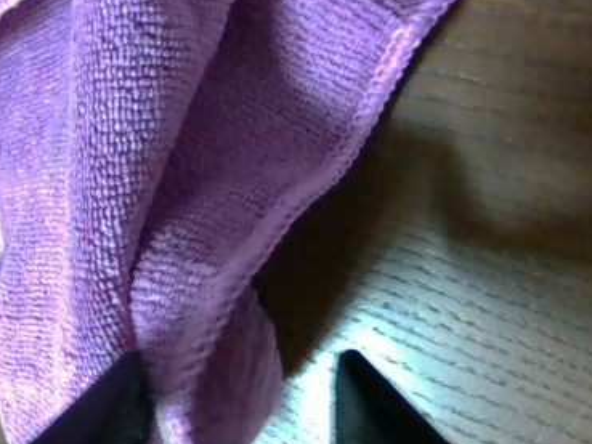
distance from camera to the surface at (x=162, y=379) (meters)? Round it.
0.09
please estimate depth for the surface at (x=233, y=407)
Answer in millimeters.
101
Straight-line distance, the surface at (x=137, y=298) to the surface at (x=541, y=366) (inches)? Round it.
3
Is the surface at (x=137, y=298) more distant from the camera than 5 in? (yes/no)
no
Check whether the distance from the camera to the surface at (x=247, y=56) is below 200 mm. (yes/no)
yes
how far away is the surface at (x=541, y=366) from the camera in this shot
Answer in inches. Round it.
5
